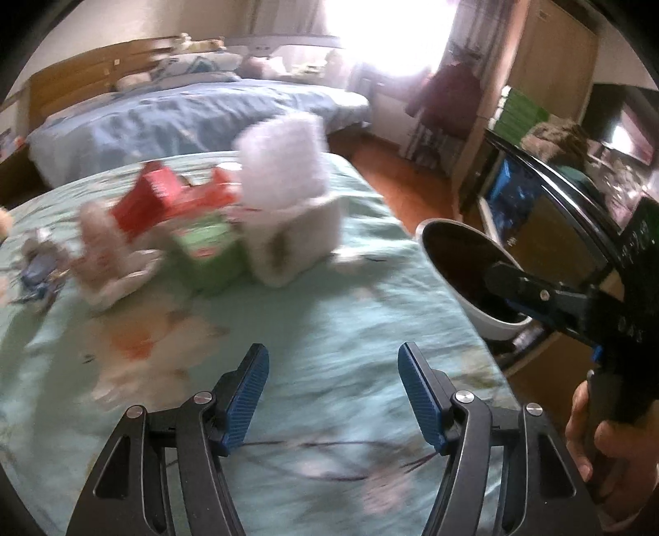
Q: Compare the depth of the point at x=460, y=384 and the point at x=272, y=96; which is closer to the camera?
A: point at x=460, y=384
Q: The blue bed at x=185, y=120 is how far from the camera? (in cm) Number only.
A: 40.5
Q: Next: the teal flowered cloth at x=350, y=313 or the round white trash bin at x=486, y=322, which is closer to the camera?
A: teal flowered cloth
Q: Compare the depth of the point at x=303, y=200 and the point at x=383, y=175. Which is farther?
A: point at x=383, y=175
